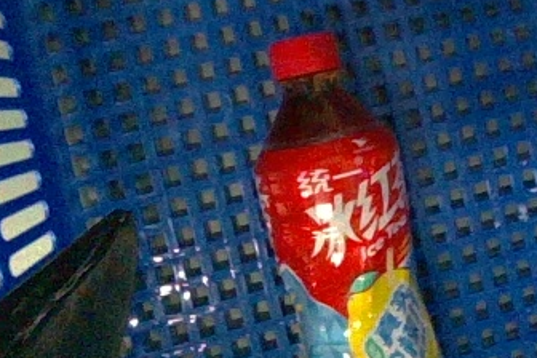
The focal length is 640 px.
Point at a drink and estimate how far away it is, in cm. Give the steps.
Position in the image: (328, 171)
Edge pixels: (281, 272), (411, 244)
Apparent span = sqrt((411 - 281)**2 + (272 - 244)**2) = 133 px
Actual span ~ 5.9 cm
Distance from the camera = focal length * actual span / apparent span = 640 * 5.9 / 133 = 28.4 cm
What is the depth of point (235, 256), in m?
0.320
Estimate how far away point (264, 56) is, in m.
0.327
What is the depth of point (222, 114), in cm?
32.2
